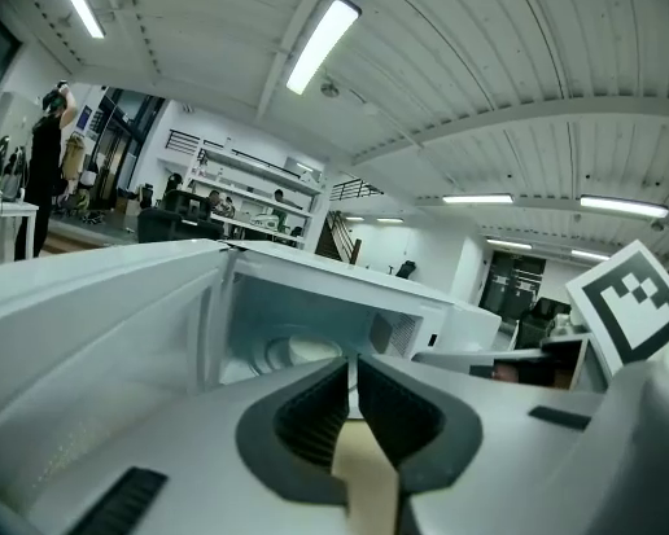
The camera depth at the spot at (377, 233) is 5.4 m.
Of the spot at (186, 327) and the spot at (340, 229), the one nearer the lens is the spot at (186, 327).
Between the spot at (214, 131) and the spot at (458, 167), the greater distance from the camera belongs to the spot at (214, 131).
Comparing the spot at (427, 119) and the spot at (261, 171), the smaller distance from the camera belongs to the spot at (427, 119).
